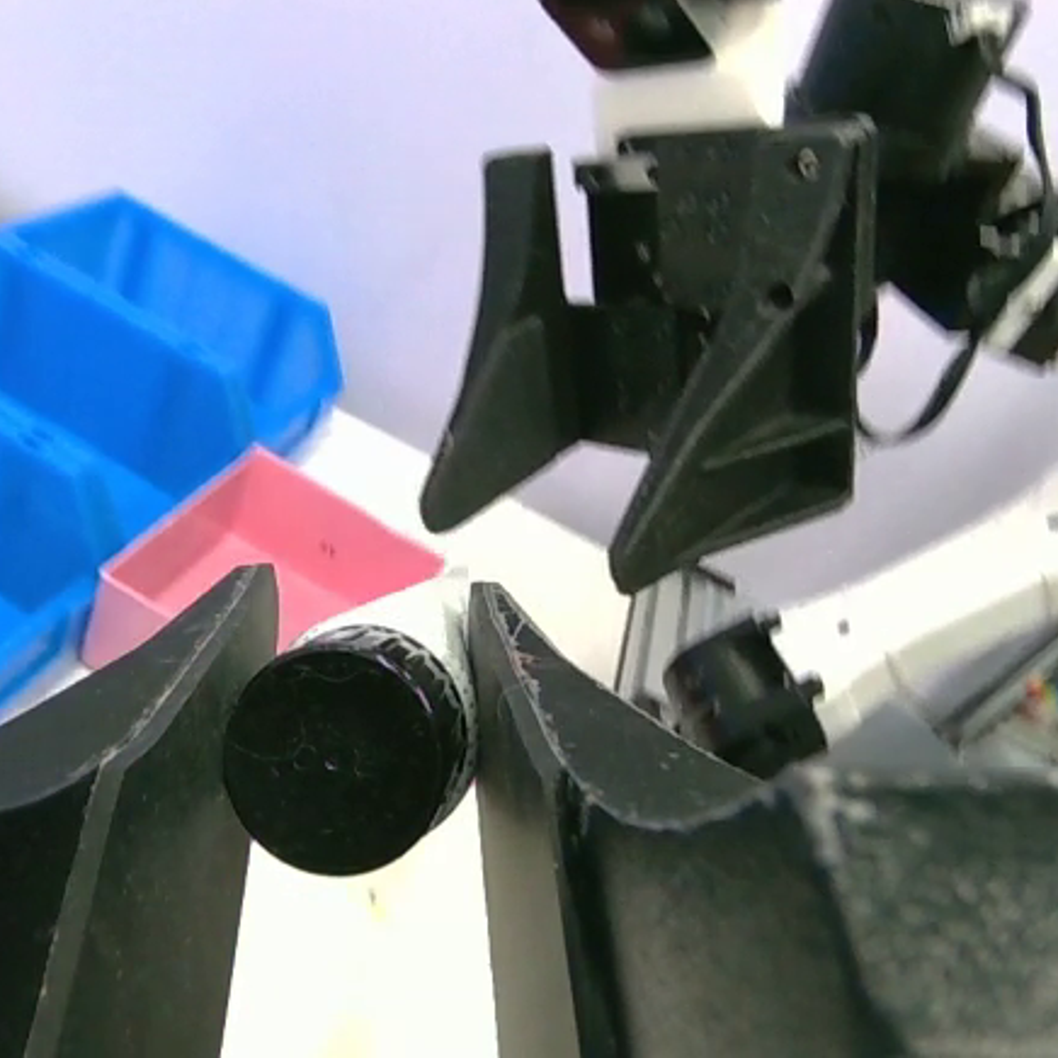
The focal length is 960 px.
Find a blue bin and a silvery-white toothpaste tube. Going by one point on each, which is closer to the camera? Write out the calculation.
Blue bin: pixel (268, 331), depth: about 77.0 cm
Silvery-white toothpaste tube: pixel (348, 753), depth: about 10.8 cm
Compare the depths: 10.8 < 77.0
Answer: silvery-white toothpaste tube
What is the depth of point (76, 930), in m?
0.06
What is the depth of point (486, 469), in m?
0.29
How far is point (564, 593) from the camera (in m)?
0.77
